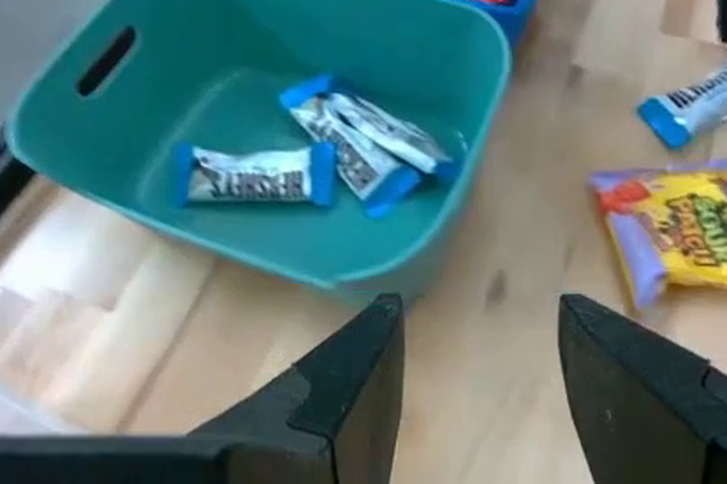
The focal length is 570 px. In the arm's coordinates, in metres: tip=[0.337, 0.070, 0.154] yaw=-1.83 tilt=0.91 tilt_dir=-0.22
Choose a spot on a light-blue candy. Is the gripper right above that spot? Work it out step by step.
Light-blue candy: at (715, 90)
Where the gripper would land: (475, 458)
Offset right in the picture ≈ 0.140 m
Offset up in the picture ≈ 0.183 m
Picture right, in the arm's axes = (cos(yaw), sin(yaw)) = (cos(-1.83), sin(-1.83)) = (-0.256, -0.967)
Picture up, in the arm's axes = (-sin(yaw), cos(yaw)) = (0.967, -0.256)
Move = offset right · picture right + offset up · picture up = 0.140 · (-0.256, -0.967) + 0.183 · (0.967, -0.256) = (0.141, -0.182) m
Target = tip + move = (0.337, 0.070) + (0.141, -0.182) = (0.478, -0.112) m
Length of the move = √(0.141² + (-0.182)²) = 0.230 m
Lined up (within 0.02 m)? 0.230 ≥ 0.02, so no
